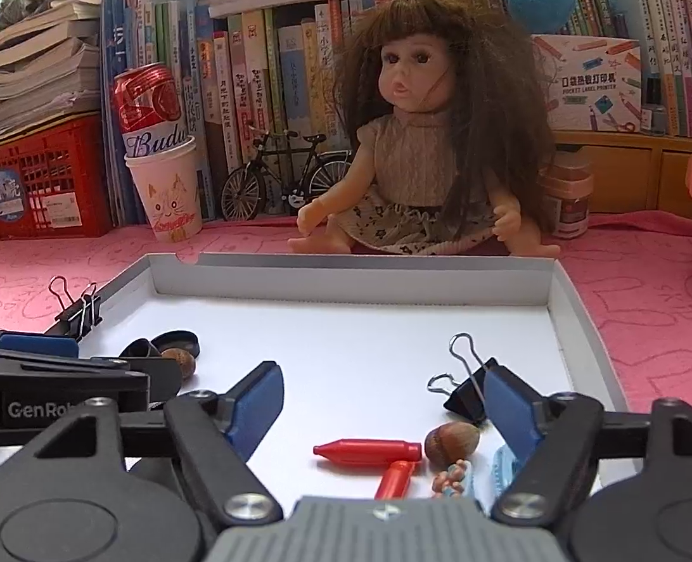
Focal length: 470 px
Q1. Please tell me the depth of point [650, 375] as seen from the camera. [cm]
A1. Roughly 22.1 centimetres.

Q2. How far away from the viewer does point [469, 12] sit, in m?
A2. Roughly 0.311 metres.

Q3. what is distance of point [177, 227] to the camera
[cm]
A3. Roughly 47.8 centimetres.

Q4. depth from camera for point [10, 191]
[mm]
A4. Roughly 544 millimetres.

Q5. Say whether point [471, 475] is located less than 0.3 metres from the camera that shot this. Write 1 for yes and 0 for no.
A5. 1

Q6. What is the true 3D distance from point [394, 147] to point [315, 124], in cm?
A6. Roughly 14.6 centimetres.

